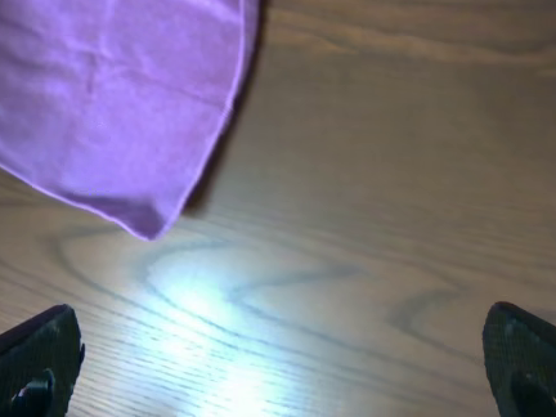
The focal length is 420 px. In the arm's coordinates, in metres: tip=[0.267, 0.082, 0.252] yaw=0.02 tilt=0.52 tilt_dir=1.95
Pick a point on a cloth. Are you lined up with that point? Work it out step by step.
Cloth: at (89, 103)
Where the gripper would land: (339, 243)
Offset right in the image ≈ -0.238 m
Offset up in the image ≈ 0.129 m
Image right, in the arm's axes = (cos(yaw), sin(yaw)) = (cos(0.02), sin(0.02)) = (1.000, 0.020)
Image up, in the arm's axes = (-sin(yaw), cos(yaw)) = (-0.020, 1.000)
Move = offset right * image right + offset up * image up = -0.238 * (1.000, 0.020) + 0.129 * (-0.020, 1.000) = (-0.241, 0.124) m
New position = tip + move = (0.267, 0.082) + (-0.241, 0.124) = (0.026, 0.206) m
Length of the move = sqrt((-0.241)^2 + 0.124^2) = 0.271 m
Lined up (within 0.02 m)? 0.271 >= 0.02, so no
